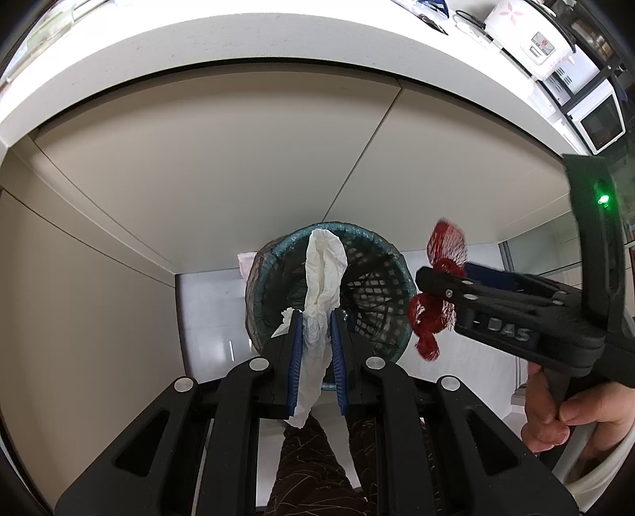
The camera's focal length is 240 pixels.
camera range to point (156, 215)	327 mm
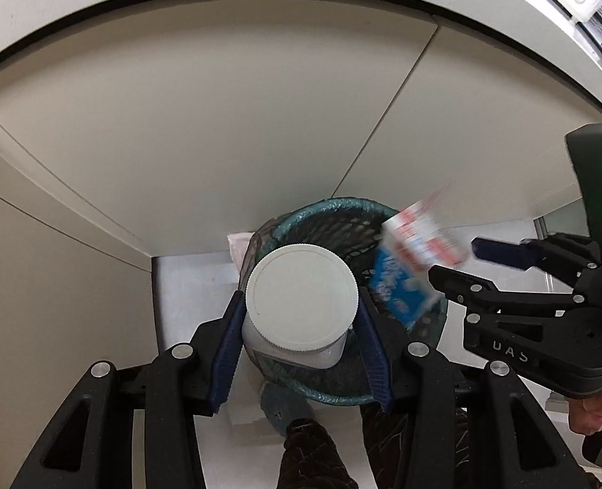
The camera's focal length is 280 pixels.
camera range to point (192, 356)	72 mm
